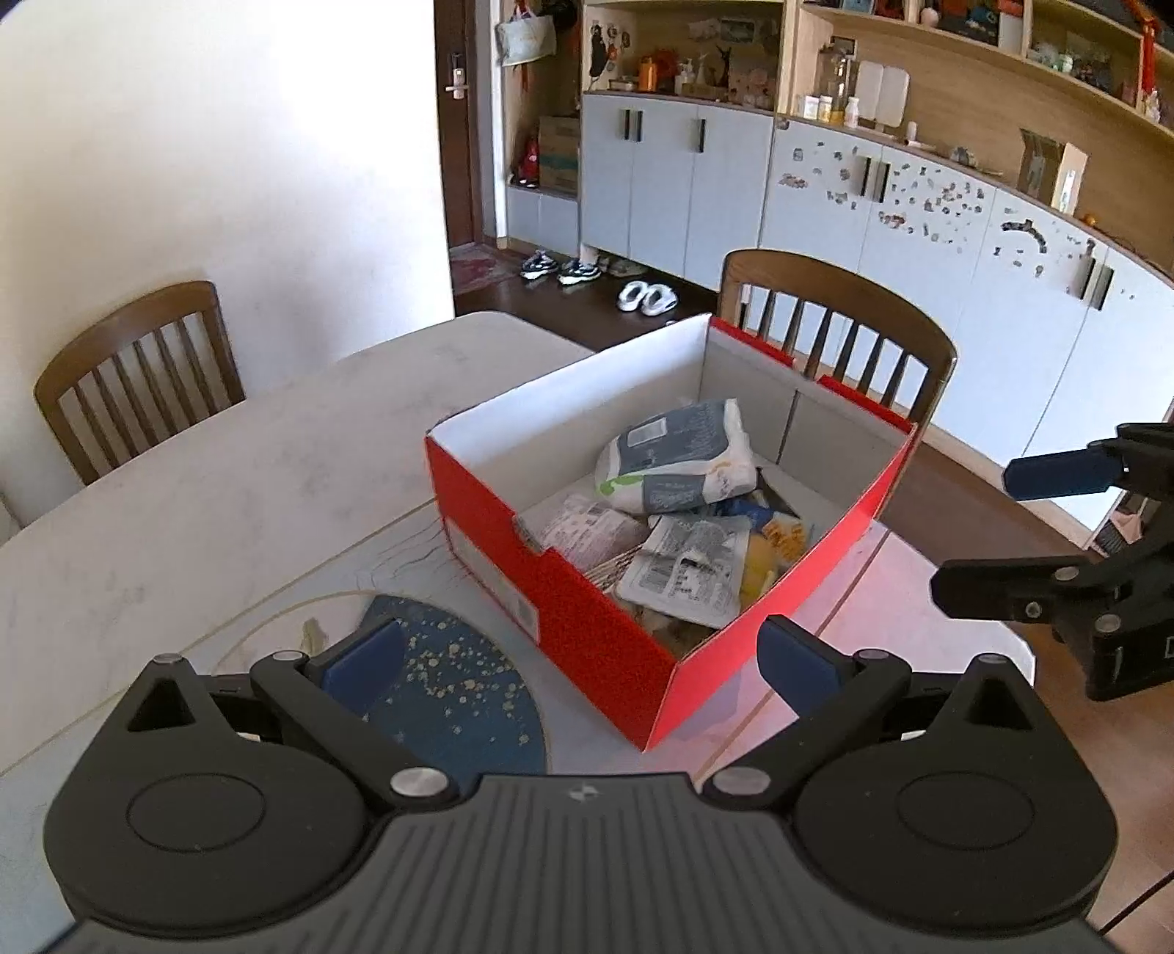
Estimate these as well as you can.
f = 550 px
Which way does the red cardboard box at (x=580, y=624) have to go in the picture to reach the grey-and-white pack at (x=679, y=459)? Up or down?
Up.
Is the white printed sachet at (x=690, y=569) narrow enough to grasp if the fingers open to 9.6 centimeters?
Yes.
